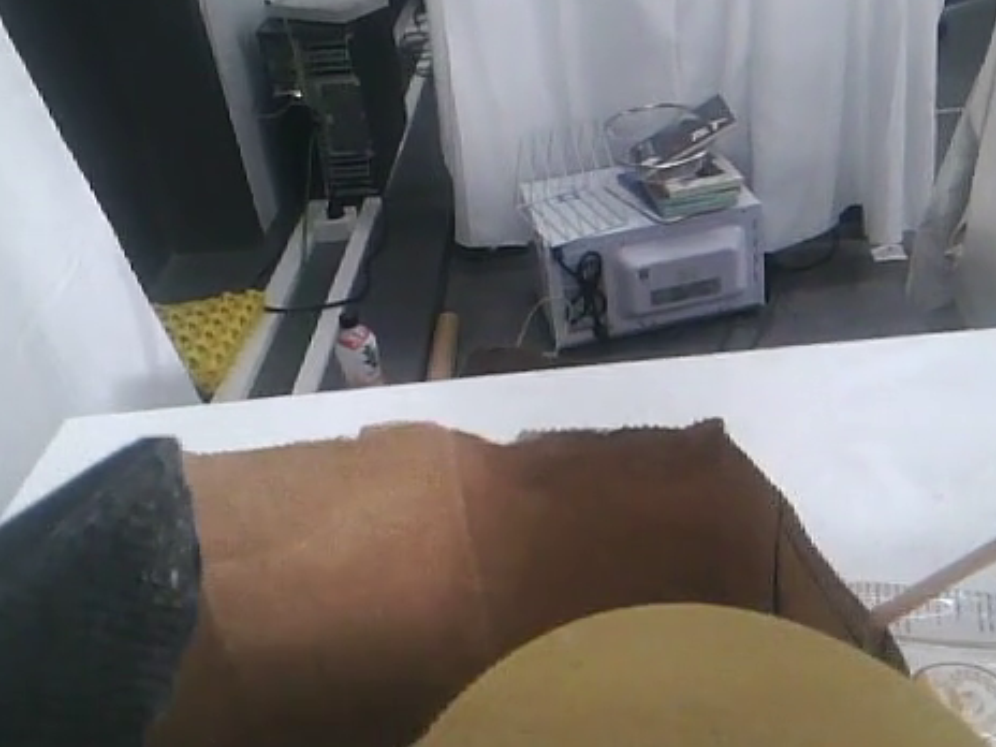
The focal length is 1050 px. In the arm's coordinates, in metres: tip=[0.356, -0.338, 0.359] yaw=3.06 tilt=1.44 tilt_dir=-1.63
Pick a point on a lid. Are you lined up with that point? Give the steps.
Lid: at (705, 709)
Spot straight below the gripper: (654, 741)
Gap right in the image ≈ 0.007 m
Gap up in the image ≈ 0.005 m
Image right, in the arm's axes = (cos(yaw), sin(yaw)) = (cos(3.06), sin(3.06)) = (-0.997, 0.082)
Image up, in the arm's axes = (-sin(yaw), cos(yaw)) = (-0.082, -0.997)
Move = gap right · image right + gap up · image up = 0.007 · (-0.997, 0.082) + 0.005 · (-0.082, -0.997) = (-0.007, -0.004) m
New position = tip + move = (0.356, -0.338) + (-0.007, -0.004) = (0.349, -0.342) m
Distance to move = √((-0.007)² + (-0.004)²) = 0.008 m
Lined up (within 0.02 m)? 0.008 < 0.02, so yes
